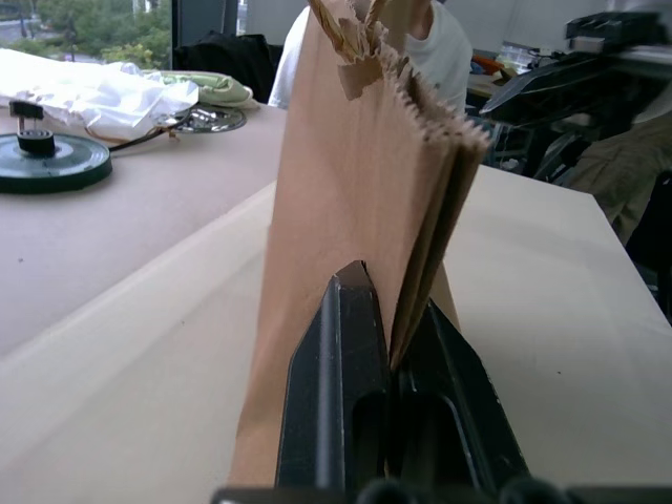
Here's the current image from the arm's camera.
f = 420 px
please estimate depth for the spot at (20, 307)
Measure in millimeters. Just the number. 218
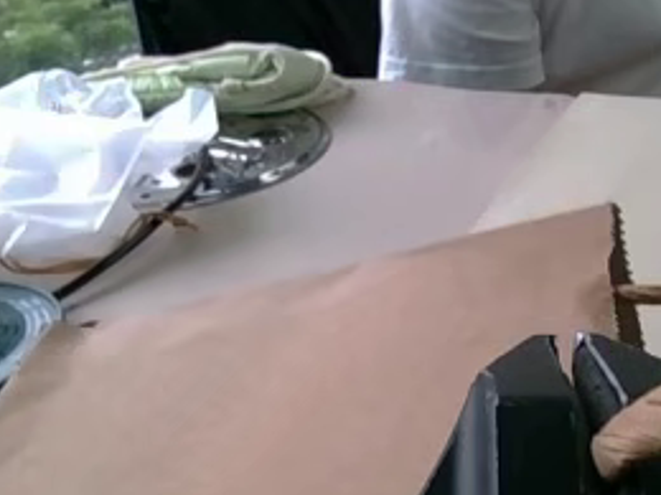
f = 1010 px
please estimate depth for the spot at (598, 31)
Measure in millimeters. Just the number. 856
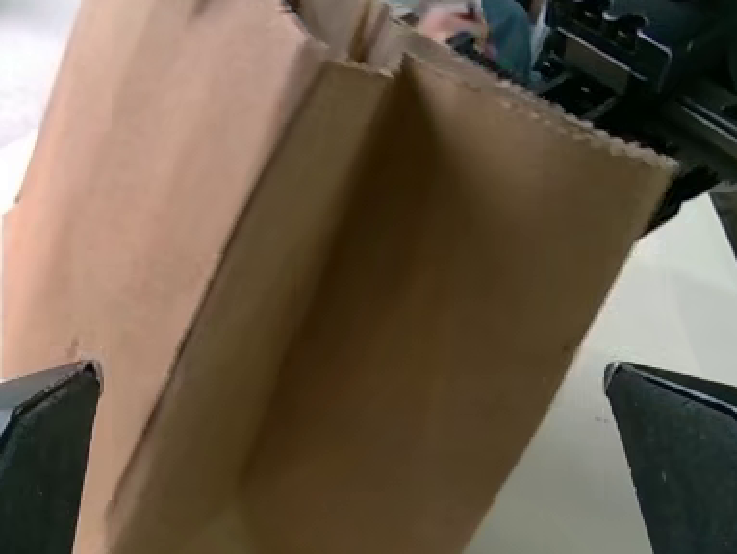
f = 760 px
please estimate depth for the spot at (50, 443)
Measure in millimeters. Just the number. 80
